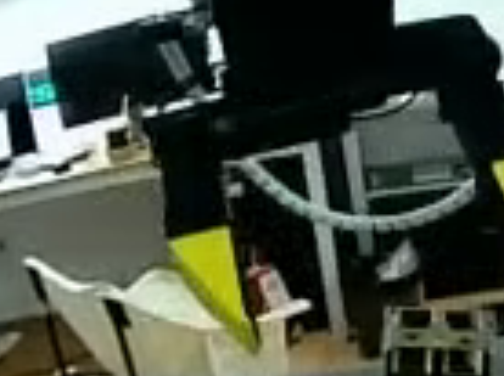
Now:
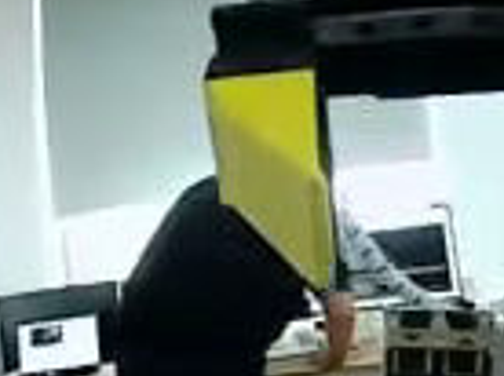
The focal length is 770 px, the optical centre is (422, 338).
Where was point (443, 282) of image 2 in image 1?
hidden
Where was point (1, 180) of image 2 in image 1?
out of view
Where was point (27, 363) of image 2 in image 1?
out of view
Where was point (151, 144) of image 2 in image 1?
out of view
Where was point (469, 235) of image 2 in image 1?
hidden
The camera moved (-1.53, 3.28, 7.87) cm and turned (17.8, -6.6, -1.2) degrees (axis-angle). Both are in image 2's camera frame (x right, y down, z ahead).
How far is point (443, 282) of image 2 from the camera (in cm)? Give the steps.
Match in image 1: hidden, so can't triangulate
Estimated depth ≈ 279.6 cm
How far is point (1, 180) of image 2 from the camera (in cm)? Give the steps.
Match in image 1: out of view, so can't triangulate
Estimated depth ≈ 295.0 cm
